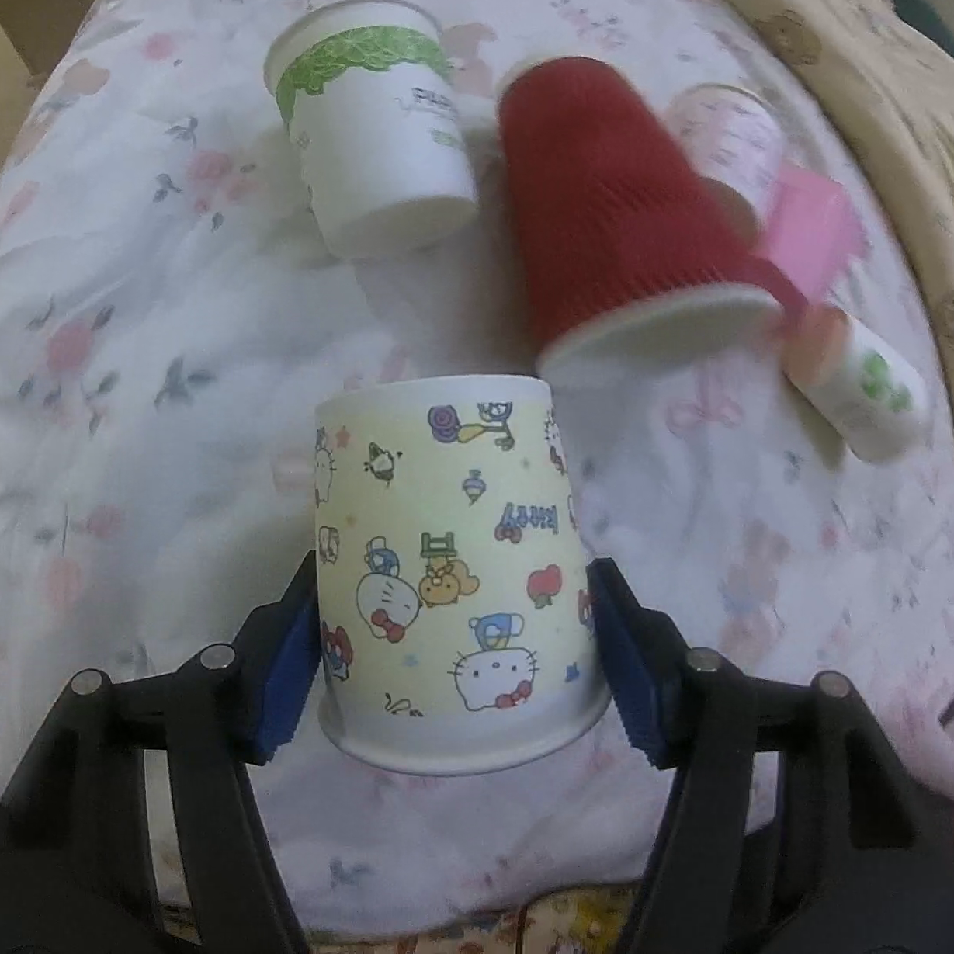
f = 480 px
Operator: To bring the pink-print cup @ (730,136) to the middle of the view, should the viewport pan left or right?
Robot: Right
Operator: Sorting objects by depth in ascending order, with depth measured from the camera, which comes last, the cartoon cup @ (454,601) or the pink-print cup @ (730,136)?
Robot: The pink-print cup
Operator: In a camera coordinate system whose z axis points into the scene, would the pink-print cup @ (730,136) sit at a lower z than the cartoon cup @ (454,601)?
Robot: No
Operator: If y increases upward from the bottom of the image, is the y of the cartoon cup @ (454,601) minus the y of the pink-print cup @ (730,136) positive or negative?
Robot: Negative
Operator: If someone at the camera is told to take the leftmost of the two, which do they pick, the pink-print cup @ (730,136) or the cartoon cup @ (454,601)?
Robot: The cartoon cup
